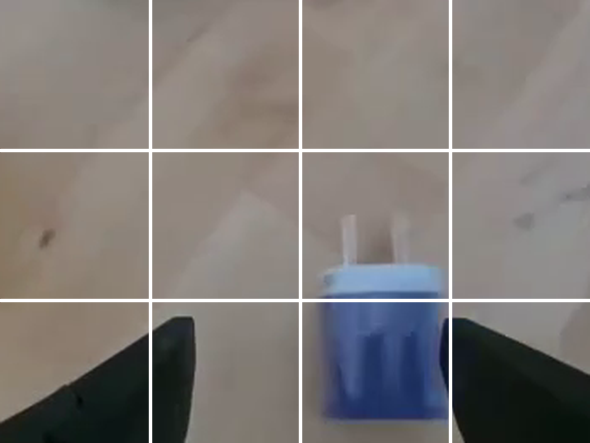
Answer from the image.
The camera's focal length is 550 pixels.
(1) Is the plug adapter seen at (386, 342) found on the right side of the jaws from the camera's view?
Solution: Yes
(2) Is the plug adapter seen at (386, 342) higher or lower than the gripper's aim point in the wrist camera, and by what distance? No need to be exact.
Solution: Down: 5 mm
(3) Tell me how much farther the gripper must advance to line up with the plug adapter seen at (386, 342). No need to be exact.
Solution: 6 mm
